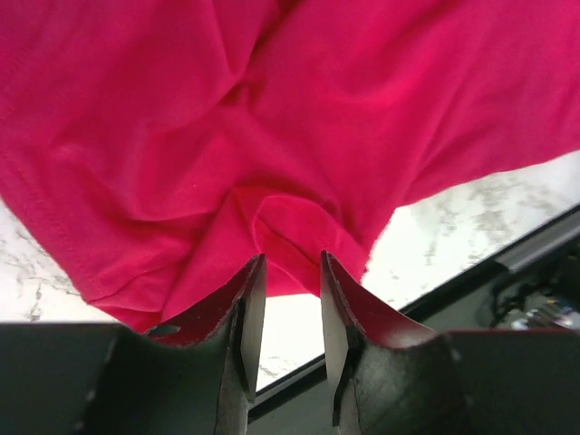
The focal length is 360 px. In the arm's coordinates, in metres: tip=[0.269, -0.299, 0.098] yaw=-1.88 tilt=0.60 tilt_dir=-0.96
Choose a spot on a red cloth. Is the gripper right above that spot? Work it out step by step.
Red cloth: pixel (184, 138)
Where the gripper would land: (250, 211)
Error right in the image ~ -0.030 m
Error up in the image ~ 0.043 m
Image right, in the arm's axes = (cos(yaw), sin(yaw)) = (cos(-1.88), sin(-1.88)) = (-0.304, -0.953)
Image up, in the arm's axes = (-sin(yaw), cos(yaw)) = (0.953, -0.304)
Move = error right * image right + error up * image up = -0.030 * (-0.304, -0.953) + 0.043 * (0.953, -0.304) = (0.050, 0.016) m
Target = tip + move = (0.269, -0.299) + (0.050, 0.016) = (0.319, -0.283) m
Distance to move = sqrt(0.050**2 + 0.016**2) = 0.052 m
Lined up (within 0.02 m)? 0.052 >= 0.02, so no
